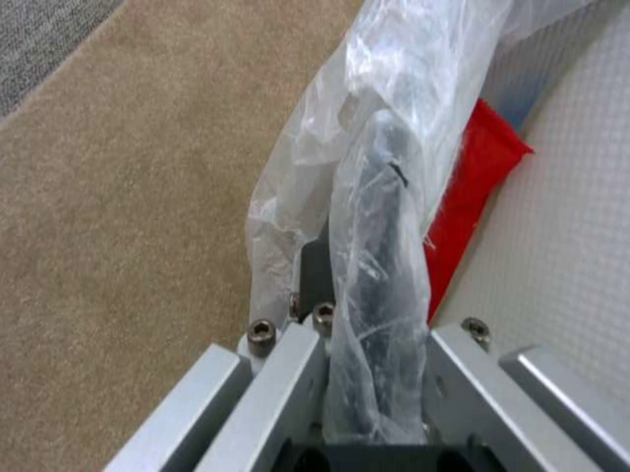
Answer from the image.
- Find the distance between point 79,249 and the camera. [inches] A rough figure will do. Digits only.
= 13
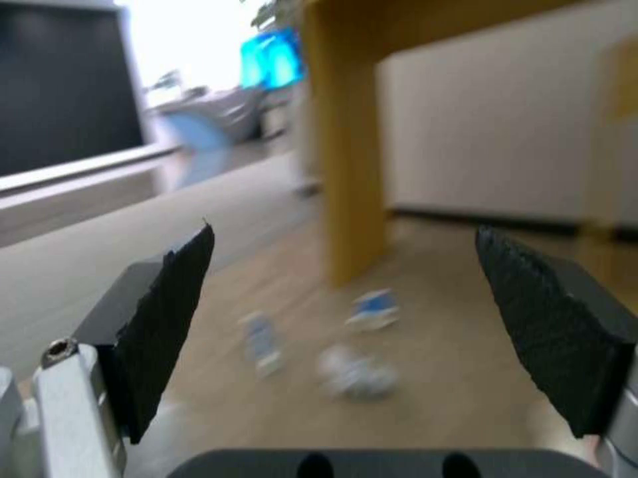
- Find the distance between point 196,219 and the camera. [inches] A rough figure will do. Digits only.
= 87
